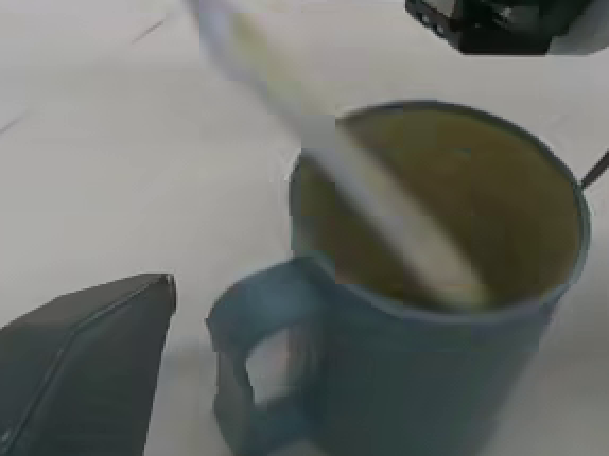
In the comparison between the spot at pixel (192,408) and the spot at pixel (332,344), the closer to the camera is the spot at pixel (332,344).
In this image, the depth of the spot at pixel (15,119) is roughly 35.5cm.
Of the spot at pixel (482,421) and the spot at pixel (484,7), the camera is farther from the spot at pixel (482,421).
In camera coordinates, the spot at pixel (552,185) has a depth of 22.2cm.
The depth of the spot at pixel (535,215) is 23.0cm.
The distance separating the spot at pixel (484,7) and the spot at pixel (332,344) is roughly 9.2cm.
